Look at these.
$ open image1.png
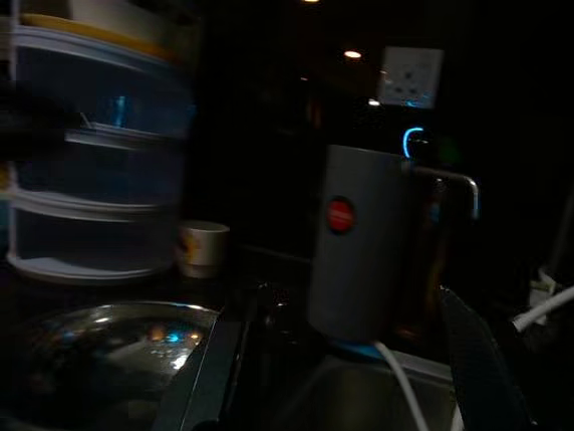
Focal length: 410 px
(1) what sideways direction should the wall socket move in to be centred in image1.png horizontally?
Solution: Left
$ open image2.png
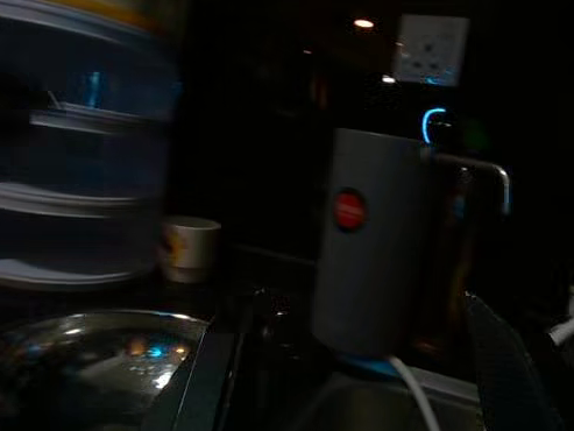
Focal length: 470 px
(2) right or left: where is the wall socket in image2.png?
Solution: Right
